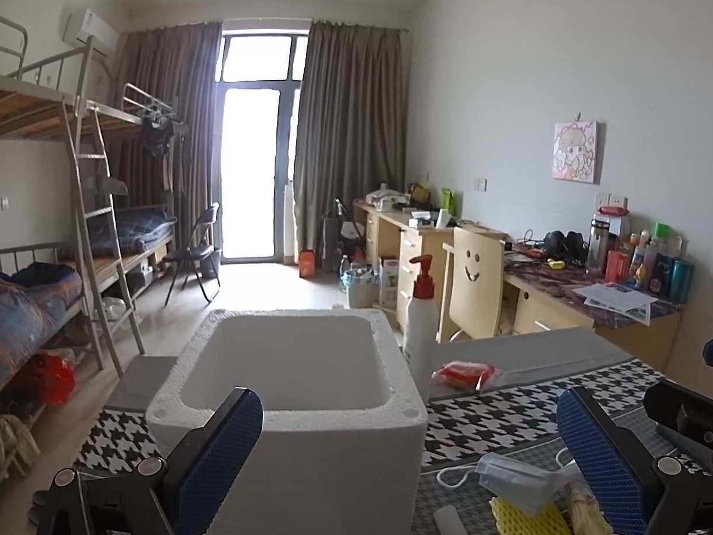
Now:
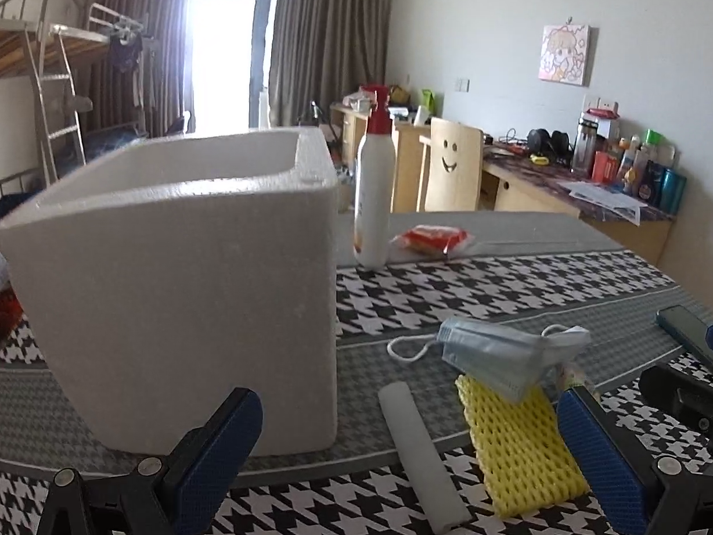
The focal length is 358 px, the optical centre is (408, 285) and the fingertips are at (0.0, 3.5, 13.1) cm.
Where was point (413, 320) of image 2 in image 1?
[455, 452]
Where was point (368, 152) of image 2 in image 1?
[414, 313]
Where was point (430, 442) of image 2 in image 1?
out of view
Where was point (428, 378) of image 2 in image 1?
[469, 499]
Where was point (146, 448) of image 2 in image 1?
out of view
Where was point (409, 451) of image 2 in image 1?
out of view
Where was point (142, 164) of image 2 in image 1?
[232, 335]
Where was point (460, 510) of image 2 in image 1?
out of view
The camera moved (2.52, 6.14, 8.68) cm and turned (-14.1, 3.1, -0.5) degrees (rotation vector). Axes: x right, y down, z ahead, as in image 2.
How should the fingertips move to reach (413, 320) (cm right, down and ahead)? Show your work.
In image 1: (455, 452)
Lens distortion: too large to triangulate
Depth by eye ≈ 32.2 cm
Right of the camera = (x - centre x) · depth / focal length = (413 - 408) · 32.2 / 358 = 0.4 cm
Down from the camera = (y - centre y) · depth / focal length = (320 - 285) · 32.2 / 358 = 3.1 cm
From the fingertips = (right, down, depth) - fingertips = (0.4, 3.1, 32.2) - (0.0, 3.5, 13.1) = (0.4, -0.4, 19.1) cm
Between the fingers? no
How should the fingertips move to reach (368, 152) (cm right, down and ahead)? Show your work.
In image 1: (414, 313)
Lens distortion: too large to triangulate
Depth by eye ≈ 33.8 cm
Right of the camera ≈ -3.9 cm
Down from the camera ≈ -13.2 cm
From the fingertips = (right, down, depth) - fingertips = (-3.9, -13.2, 33.8) - (0.0, 3.5, 13.1) = (-3.9, -16.7, 20.7) cm
Between the fingers? no
